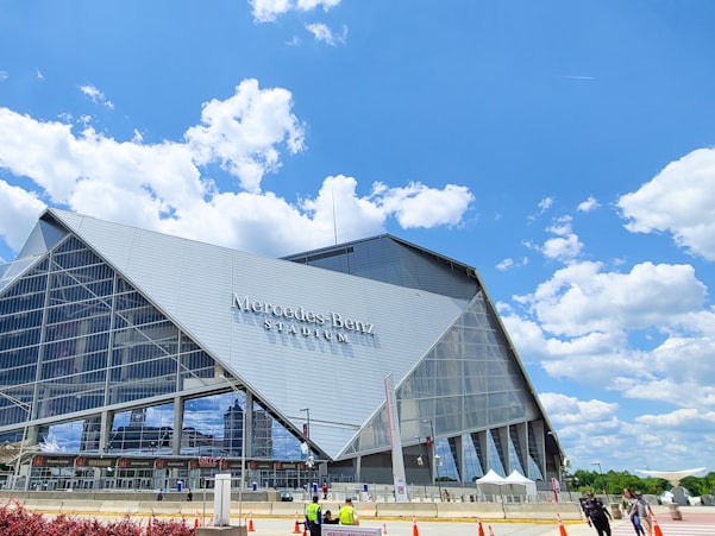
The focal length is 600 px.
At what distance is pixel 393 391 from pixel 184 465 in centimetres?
2325

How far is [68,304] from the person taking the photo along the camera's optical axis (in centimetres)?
6482

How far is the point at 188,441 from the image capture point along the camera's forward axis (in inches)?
2411

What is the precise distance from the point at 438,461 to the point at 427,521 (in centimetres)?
4183

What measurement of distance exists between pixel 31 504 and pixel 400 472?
27620 mm

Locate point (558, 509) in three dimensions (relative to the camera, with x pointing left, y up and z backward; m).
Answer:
(-10.77, -13.18, -34.31)

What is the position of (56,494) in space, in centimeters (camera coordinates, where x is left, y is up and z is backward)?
(2050, -1554, -3856)

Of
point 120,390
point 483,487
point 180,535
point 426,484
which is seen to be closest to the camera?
point 180,535

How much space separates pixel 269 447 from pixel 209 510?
2807cm

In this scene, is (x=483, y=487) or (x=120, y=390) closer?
(x=483, y=487)

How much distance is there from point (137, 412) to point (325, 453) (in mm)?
20593

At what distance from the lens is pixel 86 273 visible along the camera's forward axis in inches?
2551

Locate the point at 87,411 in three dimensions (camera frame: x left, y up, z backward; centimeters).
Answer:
(2866, -1535, -6050)

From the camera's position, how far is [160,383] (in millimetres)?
61204

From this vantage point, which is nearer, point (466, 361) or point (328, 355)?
point (328, 355)

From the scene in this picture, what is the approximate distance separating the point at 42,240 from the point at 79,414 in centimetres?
2207

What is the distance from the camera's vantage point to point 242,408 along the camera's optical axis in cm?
6267

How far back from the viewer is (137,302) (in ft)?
208

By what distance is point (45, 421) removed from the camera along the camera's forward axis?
60.2 m

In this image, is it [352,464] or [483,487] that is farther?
[352,464]

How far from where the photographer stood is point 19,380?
205 ft

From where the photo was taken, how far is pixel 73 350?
63.2m

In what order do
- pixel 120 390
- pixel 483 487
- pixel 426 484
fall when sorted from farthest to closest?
pixel 426 484 > pixel 120 390 > pixel 483 487
